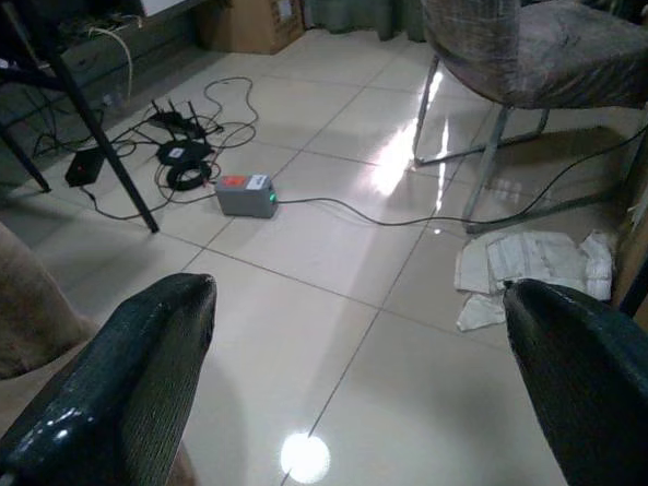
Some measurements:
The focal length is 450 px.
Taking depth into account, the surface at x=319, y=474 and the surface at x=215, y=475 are 19.4 cm apart.
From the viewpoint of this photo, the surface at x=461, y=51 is 94.4 cm away.
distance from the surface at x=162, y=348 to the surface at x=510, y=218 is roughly 121.6 cm
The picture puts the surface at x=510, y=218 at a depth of 116.8 cm.
